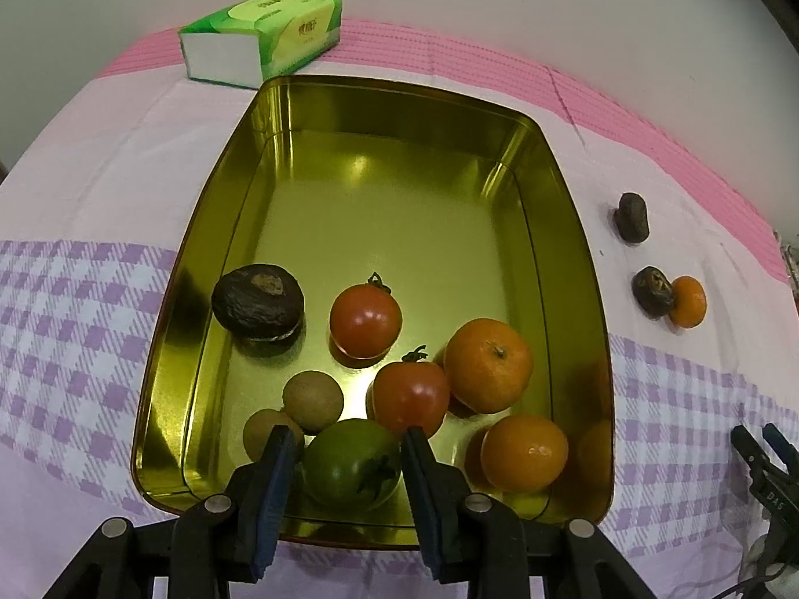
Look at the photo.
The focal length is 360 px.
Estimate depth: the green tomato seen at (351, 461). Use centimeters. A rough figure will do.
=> 11 centimeters
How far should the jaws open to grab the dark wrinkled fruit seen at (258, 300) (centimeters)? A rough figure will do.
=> 4 centimeters
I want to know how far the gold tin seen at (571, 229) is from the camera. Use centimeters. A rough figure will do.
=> 15 centimeters
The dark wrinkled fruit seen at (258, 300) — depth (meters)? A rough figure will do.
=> 0.14 meters
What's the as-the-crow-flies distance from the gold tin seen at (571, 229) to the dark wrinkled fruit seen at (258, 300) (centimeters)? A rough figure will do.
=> 15 centimeters
